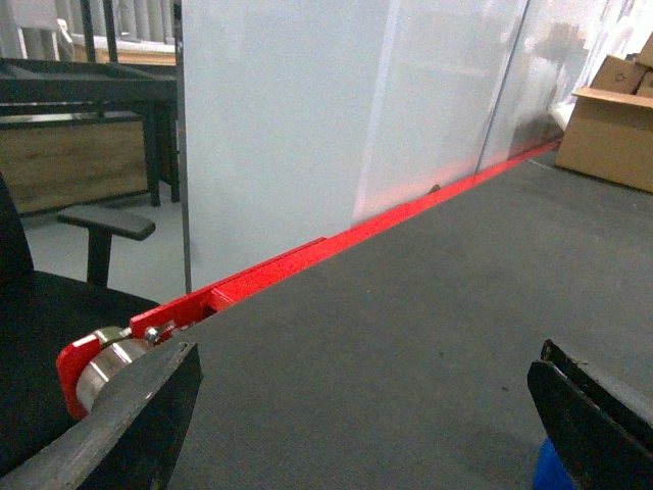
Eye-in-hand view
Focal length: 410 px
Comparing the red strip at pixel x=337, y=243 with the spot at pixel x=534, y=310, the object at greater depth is the red strip at pixel x=337, y=243.
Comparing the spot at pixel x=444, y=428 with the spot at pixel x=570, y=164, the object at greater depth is the spot at pixel x=570, y=164.
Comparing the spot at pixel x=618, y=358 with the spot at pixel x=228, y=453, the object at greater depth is the spot at pixel x=618, y=358.
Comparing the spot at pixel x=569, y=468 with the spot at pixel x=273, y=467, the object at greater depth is the spot at pixel x=273, y=467.
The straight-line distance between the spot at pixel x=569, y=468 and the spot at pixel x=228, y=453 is 27.4 cm.
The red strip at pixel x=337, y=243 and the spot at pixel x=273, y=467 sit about 39.2 cm from each other.
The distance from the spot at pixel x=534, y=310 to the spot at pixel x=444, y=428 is 26.9 cm.
